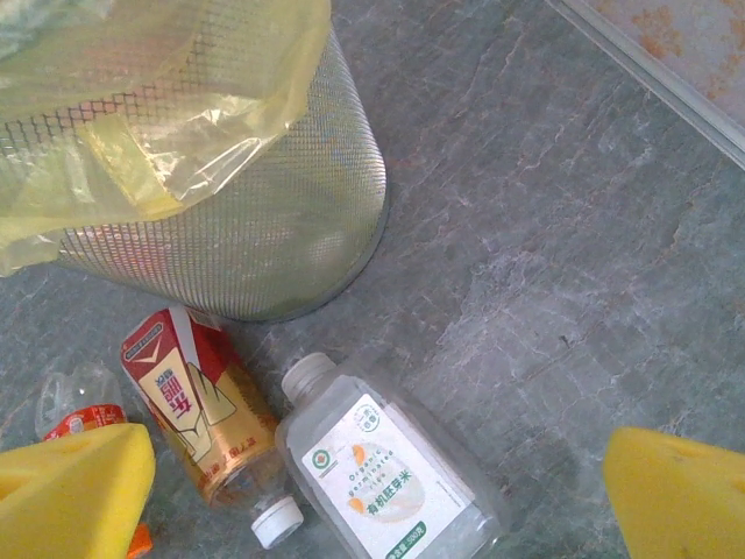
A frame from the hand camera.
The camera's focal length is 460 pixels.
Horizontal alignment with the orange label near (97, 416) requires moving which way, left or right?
left
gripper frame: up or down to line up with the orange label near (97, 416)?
down
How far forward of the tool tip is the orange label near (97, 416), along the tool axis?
approx. 20 centimeters
